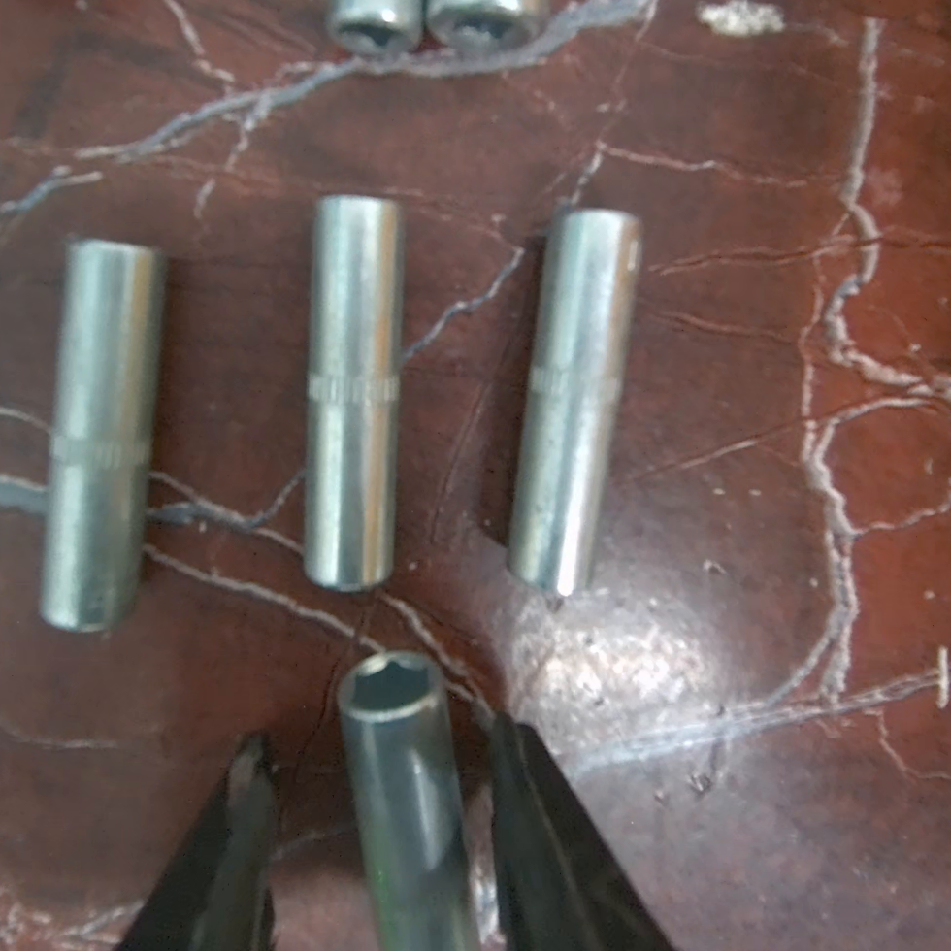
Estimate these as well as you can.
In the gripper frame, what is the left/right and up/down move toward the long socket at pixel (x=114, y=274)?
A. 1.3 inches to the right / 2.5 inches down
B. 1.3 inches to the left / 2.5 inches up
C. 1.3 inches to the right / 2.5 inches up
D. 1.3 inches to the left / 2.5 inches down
B.
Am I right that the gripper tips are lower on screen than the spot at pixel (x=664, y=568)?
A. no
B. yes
B.
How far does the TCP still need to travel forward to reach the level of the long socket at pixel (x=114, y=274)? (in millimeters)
12 millimeters
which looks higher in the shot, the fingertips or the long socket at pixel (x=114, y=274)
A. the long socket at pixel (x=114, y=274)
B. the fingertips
A.
